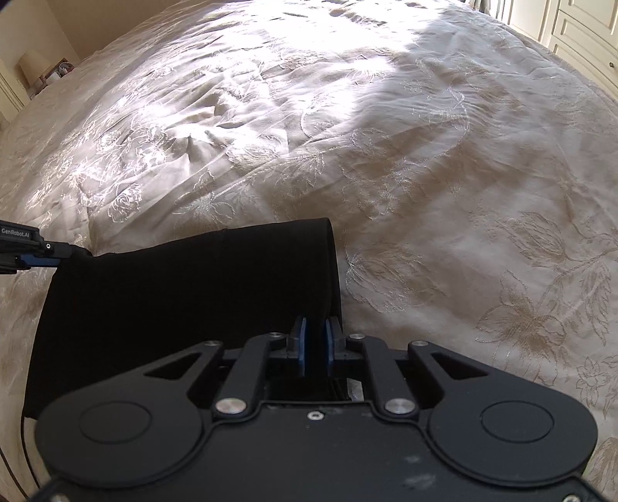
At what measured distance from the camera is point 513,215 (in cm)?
18.7

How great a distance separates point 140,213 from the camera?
9.90 inches

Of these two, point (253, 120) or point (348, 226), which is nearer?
point (348, 226)

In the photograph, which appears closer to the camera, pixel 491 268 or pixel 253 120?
pixel 491 268

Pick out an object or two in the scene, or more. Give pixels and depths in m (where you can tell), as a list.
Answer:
- black pants [185, 285]: 0.160 m
- lamp [29, 70]
- beige embroidered bedspread [425, 173]: 0.211 m

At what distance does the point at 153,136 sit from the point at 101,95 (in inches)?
17.54

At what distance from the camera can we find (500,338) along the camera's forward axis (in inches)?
5.88

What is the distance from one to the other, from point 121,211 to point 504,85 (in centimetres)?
48.0

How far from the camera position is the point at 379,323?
0.177 metres

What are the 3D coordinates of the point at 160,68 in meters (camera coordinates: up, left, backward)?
(0.372, 0.317, -0.425)

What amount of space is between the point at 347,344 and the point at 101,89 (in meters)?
0.869

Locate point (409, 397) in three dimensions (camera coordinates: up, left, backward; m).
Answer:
(-0.033, -0.021, -0.058)

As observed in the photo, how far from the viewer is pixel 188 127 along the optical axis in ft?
1.006

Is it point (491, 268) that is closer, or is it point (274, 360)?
point (274, 360)

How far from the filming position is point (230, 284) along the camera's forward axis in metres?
0.156

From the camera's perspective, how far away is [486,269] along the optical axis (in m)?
0.171

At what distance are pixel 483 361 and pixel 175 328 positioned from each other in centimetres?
19.1

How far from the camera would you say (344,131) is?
0.801 feet
